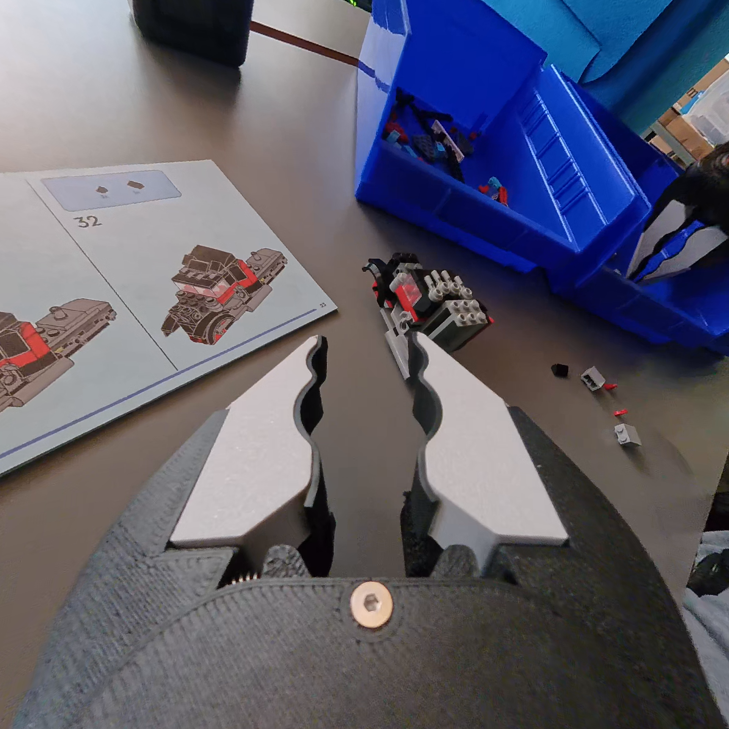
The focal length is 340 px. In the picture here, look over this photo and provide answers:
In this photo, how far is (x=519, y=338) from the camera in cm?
28.6

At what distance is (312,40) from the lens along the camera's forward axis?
1.272 feet

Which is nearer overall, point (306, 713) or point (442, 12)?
point (306, 713)

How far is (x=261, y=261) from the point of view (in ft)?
0.661

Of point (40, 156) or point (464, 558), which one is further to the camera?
point (40, 156)

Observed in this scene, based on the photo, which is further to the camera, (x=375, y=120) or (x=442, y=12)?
(x=442, y=12)

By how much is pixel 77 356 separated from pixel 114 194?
9.5 centimetres

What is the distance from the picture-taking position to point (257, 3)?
36.9cm

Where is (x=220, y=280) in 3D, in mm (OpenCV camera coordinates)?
(-75, -44, 182)

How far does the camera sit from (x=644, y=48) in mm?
406

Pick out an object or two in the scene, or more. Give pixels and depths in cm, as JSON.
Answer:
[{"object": "black box", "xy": [192, 12], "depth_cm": 24.9}, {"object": "instruction booklet", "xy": [140, 276], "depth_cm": 16.4}]

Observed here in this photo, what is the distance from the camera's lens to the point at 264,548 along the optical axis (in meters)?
0.064

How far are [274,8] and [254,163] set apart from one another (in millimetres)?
280

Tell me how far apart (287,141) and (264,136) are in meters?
0.018

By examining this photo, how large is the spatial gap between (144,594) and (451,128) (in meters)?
0.524

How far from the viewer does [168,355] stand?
0.152 m

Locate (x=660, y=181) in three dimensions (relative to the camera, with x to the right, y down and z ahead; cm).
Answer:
(41.4, -25.3, 47.7)

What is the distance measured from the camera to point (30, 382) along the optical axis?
0.410 ft
